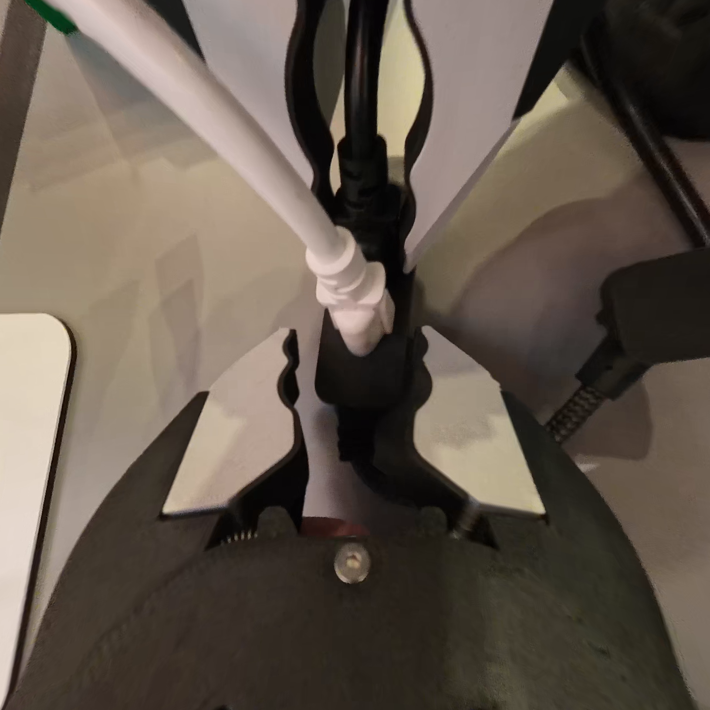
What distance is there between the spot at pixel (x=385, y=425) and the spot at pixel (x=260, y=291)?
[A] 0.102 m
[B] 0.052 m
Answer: [A] 0.102 m
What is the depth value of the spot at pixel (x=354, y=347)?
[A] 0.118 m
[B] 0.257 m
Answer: [A] 0.118 m
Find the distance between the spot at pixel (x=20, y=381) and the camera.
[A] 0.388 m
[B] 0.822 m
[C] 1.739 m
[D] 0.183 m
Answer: [D] 0.183 m
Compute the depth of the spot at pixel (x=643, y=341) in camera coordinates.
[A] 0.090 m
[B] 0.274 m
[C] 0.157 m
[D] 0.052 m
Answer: [A] 0.090 m
